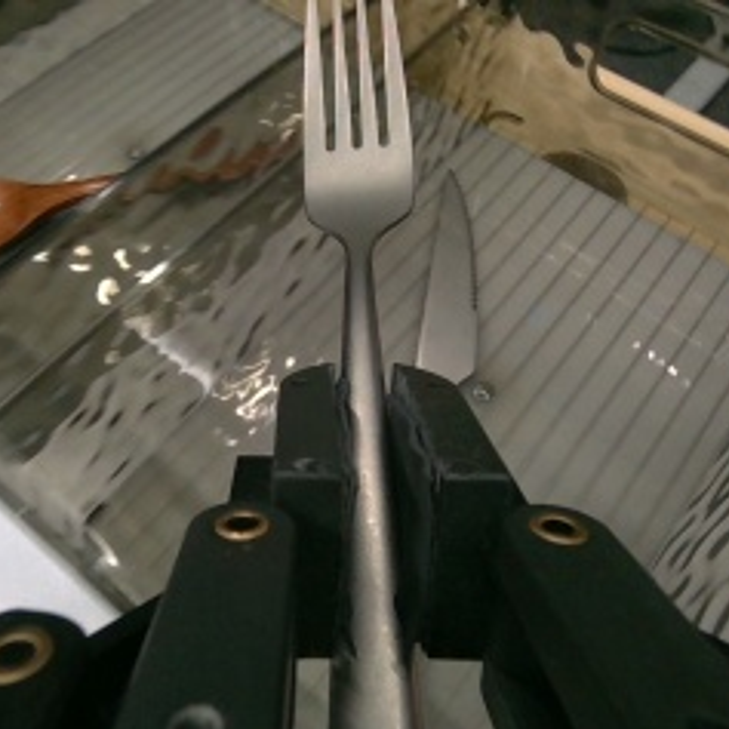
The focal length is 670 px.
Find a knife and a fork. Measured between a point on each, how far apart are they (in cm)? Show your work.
Knife: pixel (447, 342), depth ~ 24.5 cm
Fork: pixel (361, 219), depth ~ 15.4 cm
Offset in the image plane ~ 4.8 cm
Depth offset = 24.5 - 15.4 = 9.1 cm
Straight-line distance = sqrt(offset in the image plane**2 + depth offset**2) = sqrt(4.8**2 + 9.1**2) = 10.3 cm
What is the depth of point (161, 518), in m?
0.219
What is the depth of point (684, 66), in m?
0.240
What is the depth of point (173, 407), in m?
0.226
